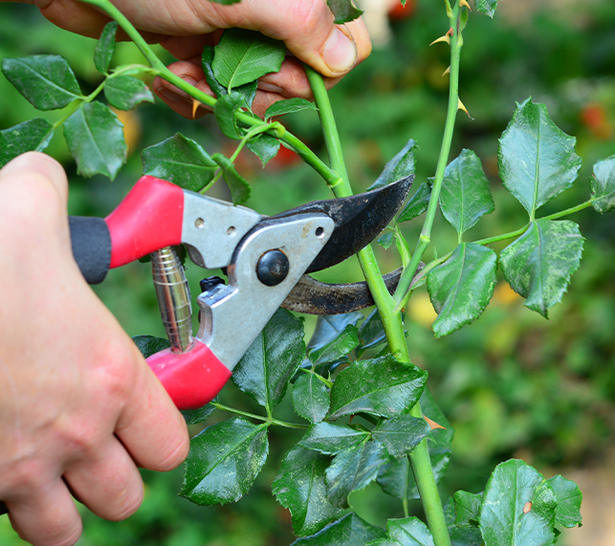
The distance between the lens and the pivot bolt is 26 cm.
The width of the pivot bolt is 1 cm.
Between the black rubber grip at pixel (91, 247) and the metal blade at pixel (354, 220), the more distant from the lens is the metal blade.
